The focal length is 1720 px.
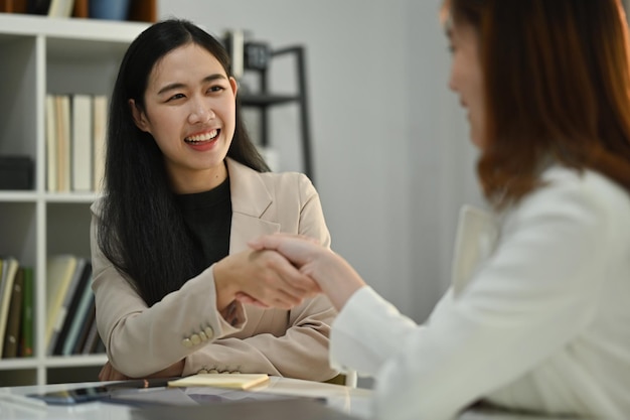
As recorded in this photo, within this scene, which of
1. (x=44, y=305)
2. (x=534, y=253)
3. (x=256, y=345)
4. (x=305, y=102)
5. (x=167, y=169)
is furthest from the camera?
(x=305, y=102)

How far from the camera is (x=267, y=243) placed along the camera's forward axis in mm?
2824

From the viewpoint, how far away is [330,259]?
2501 millimetres

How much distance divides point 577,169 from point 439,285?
696 centimetres

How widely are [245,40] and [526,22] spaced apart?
18.6ft

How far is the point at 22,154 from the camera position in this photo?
546 cm

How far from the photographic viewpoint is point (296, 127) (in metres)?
8.35

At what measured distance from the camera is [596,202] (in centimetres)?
174

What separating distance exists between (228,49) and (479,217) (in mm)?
4534

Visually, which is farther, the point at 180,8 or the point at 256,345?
the point at 180,8

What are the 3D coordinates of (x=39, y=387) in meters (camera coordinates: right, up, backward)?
(-0.45, -0.29, -2.81)

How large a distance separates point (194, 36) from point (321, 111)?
188 inches

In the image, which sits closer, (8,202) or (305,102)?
(8,202)

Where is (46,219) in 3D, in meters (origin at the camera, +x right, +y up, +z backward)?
(-0.88, -0.03, -5.62)

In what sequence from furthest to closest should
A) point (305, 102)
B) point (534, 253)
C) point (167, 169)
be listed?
1. point (305, 102)
2. point (167, 169)
3. point (534, 253)

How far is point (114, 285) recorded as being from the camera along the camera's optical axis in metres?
3.48

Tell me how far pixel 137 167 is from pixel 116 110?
0.16 meters

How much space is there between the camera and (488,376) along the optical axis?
5.90 feet

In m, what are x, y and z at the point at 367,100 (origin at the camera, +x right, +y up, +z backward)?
(0.27, 0.56, -8.77)

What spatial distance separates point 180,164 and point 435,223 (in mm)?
5032

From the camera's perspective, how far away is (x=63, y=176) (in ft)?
17.5

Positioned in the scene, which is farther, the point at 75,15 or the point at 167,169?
the point at 75,15

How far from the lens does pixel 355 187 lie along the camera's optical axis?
8687 mm
